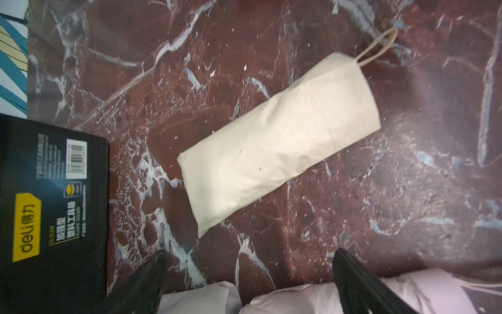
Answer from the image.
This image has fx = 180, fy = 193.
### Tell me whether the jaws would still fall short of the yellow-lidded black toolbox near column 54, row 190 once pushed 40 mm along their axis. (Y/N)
Y.

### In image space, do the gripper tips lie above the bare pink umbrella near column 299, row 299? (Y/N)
Y.

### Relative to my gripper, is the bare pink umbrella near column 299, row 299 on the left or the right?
Right.

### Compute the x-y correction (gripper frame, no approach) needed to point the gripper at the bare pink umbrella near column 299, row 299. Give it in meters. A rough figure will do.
Right 0.04 m; down 0.06 m.

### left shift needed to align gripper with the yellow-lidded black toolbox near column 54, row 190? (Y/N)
Y.

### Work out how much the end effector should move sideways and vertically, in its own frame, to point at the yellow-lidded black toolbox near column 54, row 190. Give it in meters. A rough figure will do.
Left 0.20 m; down 0.02 m.

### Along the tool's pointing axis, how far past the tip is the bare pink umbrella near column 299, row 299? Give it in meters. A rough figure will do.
~0.01 m.

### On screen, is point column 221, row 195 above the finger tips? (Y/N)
Y.

